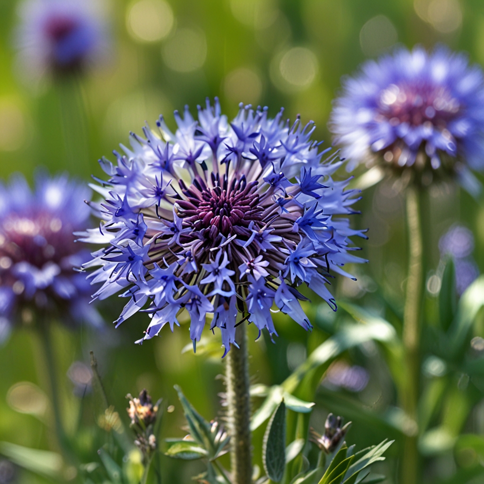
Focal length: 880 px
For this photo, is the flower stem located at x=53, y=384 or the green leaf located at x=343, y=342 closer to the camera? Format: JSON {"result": "green leaf"}
